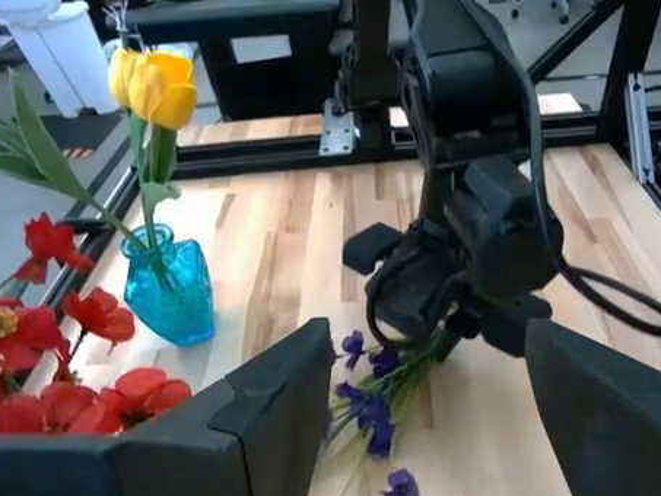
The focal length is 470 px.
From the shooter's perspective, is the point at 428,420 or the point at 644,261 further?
the point at 644,261

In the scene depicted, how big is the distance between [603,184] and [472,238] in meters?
0.446

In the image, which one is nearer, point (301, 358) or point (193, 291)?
point (301, 358)

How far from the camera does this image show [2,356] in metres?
0.170

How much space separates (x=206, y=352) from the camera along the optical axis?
0.494 metres

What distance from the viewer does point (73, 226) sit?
64.5 cm

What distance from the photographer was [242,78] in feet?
4.766

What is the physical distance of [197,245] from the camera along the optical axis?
1.563 feet

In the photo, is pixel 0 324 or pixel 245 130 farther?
pixel 245 130

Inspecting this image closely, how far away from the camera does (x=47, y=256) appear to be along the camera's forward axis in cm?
23.6

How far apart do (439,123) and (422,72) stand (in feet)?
0.109

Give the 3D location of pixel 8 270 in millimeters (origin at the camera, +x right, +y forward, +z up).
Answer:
(-1276, 2038, -92)

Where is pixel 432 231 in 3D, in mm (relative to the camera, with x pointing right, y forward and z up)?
(78, 352, 13)

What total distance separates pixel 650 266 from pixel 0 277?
2.234 meters

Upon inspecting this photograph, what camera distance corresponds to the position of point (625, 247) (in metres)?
0.508

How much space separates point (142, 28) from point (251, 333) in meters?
0.749

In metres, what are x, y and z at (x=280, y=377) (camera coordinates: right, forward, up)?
(-0.008, 0.076, -0.020)

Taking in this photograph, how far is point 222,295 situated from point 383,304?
265 millimetres

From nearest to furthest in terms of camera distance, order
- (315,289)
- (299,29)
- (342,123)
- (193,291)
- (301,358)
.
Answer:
(301,358), (193,291), (315,289), (342,123), (299,29)

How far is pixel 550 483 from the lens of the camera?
1.117ft

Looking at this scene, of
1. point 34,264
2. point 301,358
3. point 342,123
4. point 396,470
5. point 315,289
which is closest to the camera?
point 301,358

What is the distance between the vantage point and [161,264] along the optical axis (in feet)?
1.450

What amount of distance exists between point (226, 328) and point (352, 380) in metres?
0.153
